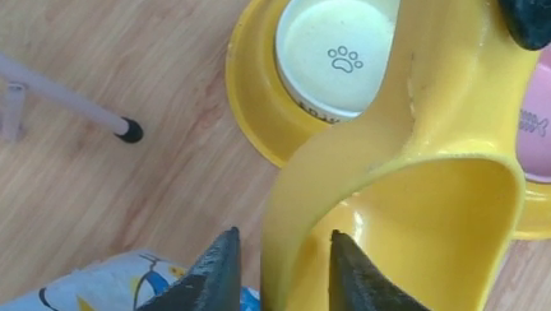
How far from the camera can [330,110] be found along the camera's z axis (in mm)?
442

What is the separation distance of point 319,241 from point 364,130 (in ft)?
0.14

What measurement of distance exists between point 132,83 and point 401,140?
1.411 ft

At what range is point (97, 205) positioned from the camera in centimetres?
47.3

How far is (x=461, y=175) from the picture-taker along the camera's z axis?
124 millimetres

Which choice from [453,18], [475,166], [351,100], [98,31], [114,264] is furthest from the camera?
[98,31]

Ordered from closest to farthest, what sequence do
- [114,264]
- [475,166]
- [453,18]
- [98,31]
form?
1. [453,18]
2. [475,166]
3. [114,264]
4. [98,31]

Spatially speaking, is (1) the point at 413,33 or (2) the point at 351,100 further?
(2) the point at 351,100

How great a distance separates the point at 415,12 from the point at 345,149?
30 mm

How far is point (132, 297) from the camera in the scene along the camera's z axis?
22.3 cm

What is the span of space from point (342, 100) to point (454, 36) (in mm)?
364

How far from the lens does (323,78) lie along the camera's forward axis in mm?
464

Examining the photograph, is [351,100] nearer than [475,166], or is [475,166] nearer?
[475,166]

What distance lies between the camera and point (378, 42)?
1.579 ft

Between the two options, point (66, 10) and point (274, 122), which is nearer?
point (274, 122)

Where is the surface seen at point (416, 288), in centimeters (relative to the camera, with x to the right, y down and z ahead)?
(3.9, 3.7, 14.9)

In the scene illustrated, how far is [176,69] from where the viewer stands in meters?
0.50

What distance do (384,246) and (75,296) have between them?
10.6 cm

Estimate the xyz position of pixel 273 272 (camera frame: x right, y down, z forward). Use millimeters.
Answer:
(0, 25, 119)

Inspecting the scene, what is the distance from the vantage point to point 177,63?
505 millimetres

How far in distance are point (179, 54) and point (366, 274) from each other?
42.6cm

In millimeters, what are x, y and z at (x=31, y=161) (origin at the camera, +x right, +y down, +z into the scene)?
(-210, 5, 480)

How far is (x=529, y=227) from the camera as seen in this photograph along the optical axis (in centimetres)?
47.0
